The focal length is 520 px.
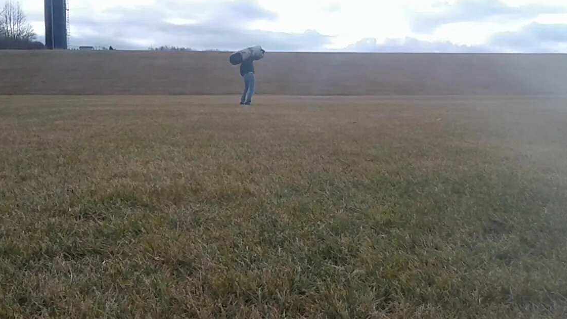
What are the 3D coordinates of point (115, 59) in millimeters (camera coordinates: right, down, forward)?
(-15603, -9306, 48614)

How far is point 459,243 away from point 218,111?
985cm

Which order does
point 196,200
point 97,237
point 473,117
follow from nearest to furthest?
point 97,237 → point 196,200 → point 473,117

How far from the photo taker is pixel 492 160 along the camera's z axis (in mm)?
5527

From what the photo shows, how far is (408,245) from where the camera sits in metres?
3.00

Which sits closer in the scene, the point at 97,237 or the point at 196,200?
the point at 97,237

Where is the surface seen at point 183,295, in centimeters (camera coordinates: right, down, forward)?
(-46, 62, 237)

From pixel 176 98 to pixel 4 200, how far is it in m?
20.1

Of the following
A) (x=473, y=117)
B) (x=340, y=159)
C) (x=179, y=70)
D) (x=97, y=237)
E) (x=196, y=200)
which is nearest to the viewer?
(x=97, y=237)

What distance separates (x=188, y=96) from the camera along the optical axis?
28.6 m

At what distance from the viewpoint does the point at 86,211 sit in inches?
141

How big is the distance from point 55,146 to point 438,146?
471cm

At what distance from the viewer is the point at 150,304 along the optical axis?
2.29 meters

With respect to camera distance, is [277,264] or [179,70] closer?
[277,264]

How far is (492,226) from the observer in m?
3.34

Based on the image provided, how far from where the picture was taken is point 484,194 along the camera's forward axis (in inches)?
160

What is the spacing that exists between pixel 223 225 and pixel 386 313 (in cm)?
138

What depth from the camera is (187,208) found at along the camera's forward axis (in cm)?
364

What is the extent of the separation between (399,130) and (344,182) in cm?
428

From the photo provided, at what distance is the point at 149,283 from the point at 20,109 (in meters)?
13.3

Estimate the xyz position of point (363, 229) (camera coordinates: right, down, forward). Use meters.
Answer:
(0.50, 0.44, 3.25)

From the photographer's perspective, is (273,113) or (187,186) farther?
(273,113)

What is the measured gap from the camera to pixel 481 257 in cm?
281
